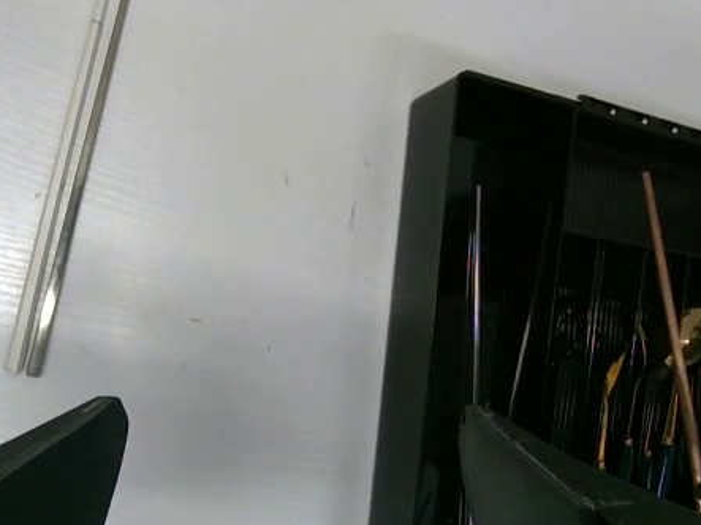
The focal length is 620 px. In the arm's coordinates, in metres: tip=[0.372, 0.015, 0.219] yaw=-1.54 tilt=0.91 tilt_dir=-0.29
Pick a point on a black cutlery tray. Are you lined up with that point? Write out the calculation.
Black cutlery tray: at (537, 165)
Spot straight below the gripper: (162, 364)
Offset right in the image ≈ 0.228 m
Offset up in the image ≈ 0.125 m
Image right, in the arm's axes = (cos(yaw), sin(yaw)) = (cos(-1.54), sin(-1.54)) = (0.031, -1.000)
Image up, in the arm's axes = (-sin(yaw), cos(yaw)) = (1.000, 0.031)
Move = offset right × image right + offset up × image up = 0.228 × (0.031, -1.000) + 0.125 × (1.000, 0.031) = (0.132, -0.224) m
New position = tip + move = (0.372, 0.015) + (0.132, -0.224) = (0.504, -0.209) m
Length of the move = √(0.132² + (-0.224)²) = 0.260 m
Lined up (within 0.02 m)? 0.260 ≥ 0.02, so no
